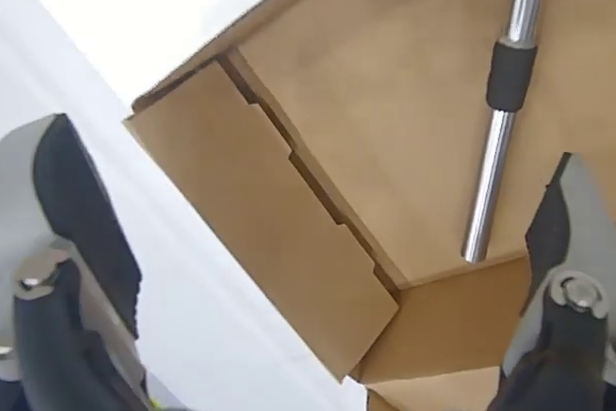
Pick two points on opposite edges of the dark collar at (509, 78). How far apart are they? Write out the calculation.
Real span ≈ 3.1 cm
Edge pixels: (504, 110), (515, 43)
Apparent span = √((515 - 504)² + (110 - 43)²) = 68 px
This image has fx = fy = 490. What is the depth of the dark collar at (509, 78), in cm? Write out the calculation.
Depth = focal length · real span / apparent span = 490 · 3.1 / 68 = 22.3 cm
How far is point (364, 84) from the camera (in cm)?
25.6
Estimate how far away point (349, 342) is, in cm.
28.6
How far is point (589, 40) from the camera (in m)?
0.21
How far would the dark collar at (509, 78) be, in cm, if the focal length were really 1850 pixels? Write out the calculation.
Depth = focal length · real span / apparent span = 1850 · 3.1 / 68 = 84.3 cm
